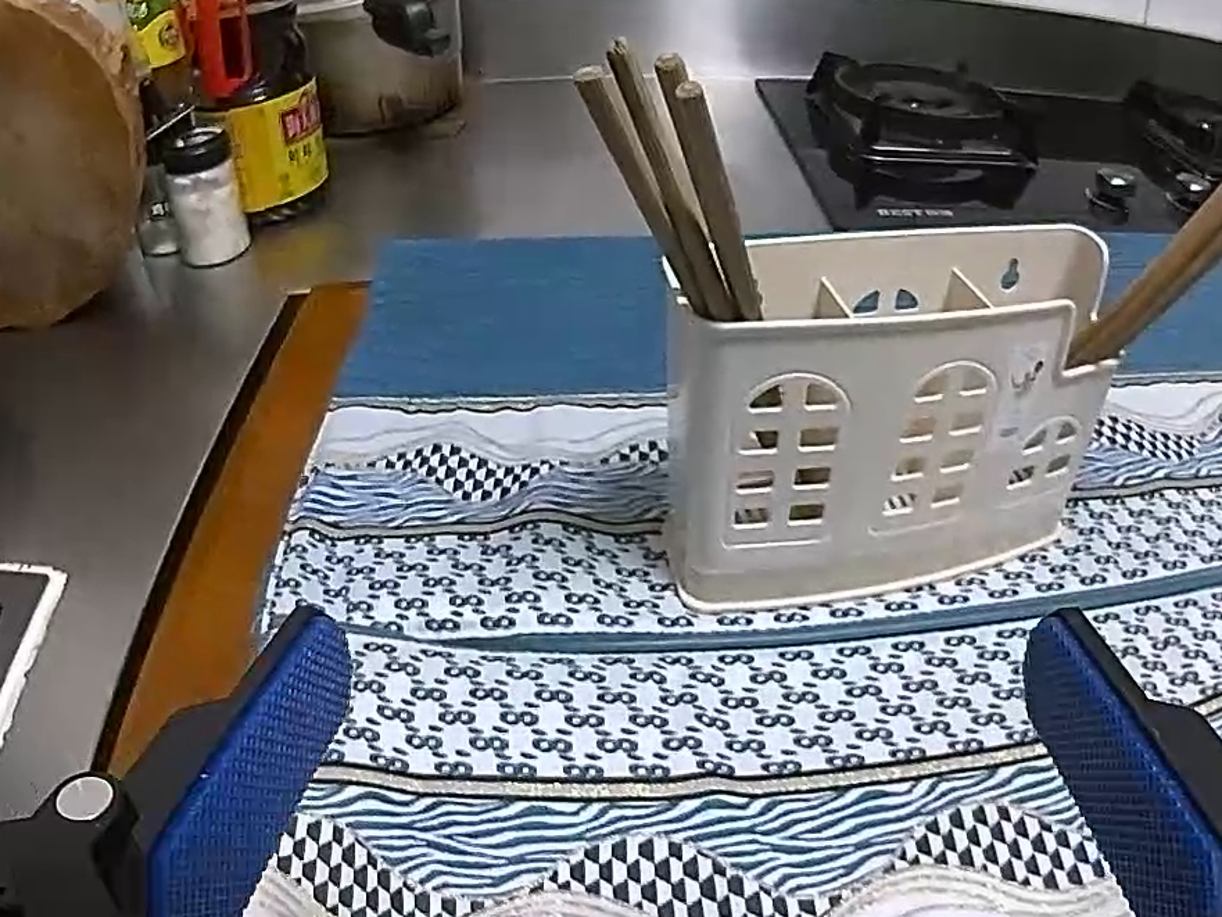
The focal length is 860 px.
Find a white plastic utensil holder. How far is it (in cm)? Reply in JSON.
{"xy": [898, 427], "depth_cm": 31.3}
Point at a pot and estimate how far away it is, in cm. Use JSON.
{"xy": [382, 14], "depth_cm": 71.5}
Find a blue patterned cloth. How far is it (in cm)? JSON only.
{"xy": [620, 860], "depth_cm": 26.9}
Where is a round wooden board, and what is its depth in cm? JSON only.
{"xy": [27, 115], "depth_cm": 45.5}
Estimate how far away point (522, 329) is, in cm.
52.7
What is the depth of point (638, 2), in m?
0.985
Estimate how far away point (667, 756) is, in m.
0.302
